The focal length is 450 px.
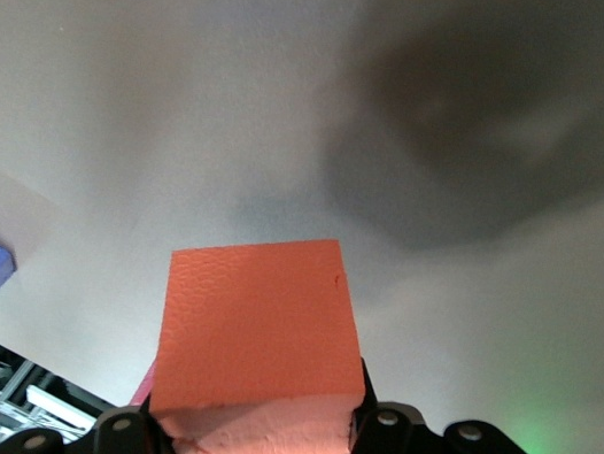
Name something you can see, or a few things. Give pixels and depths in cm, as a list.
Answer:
- orange block [254,331]: 12.9 cm

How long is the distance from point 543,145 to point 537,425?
22.6 centimetres

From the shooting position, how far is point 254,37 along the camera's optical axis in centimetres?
15.0

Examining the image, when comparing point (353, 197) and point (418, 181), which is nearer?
point (418, 181)

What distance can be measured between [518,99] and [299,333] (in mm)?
95

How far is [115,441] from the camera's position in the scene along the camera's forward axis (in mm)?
107

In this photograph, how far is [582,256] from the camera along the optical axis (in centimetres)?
16.6

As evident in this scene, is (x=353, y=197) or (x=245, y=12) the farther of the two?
(x=353, y=197)

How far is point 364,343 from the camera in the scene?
283 mm

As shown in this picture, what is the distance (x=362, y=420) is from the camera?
0.119 m

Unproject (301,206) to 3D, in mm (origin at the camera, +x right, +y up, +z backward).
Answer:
(0, 10, -208)

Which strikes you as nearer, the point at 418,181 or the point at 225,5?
the point at 225,5

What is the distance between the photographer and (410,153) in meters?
0.161

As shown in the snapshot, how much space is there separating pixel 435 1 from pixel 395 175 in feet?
0.216

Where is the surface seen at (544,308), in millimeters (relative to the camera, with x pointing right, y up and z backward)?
(106, -36, -195)

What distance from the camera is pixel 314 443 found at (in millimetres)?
131

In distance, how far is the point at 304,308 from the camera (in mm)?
134

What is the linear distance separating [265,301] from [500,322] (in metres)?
0.134
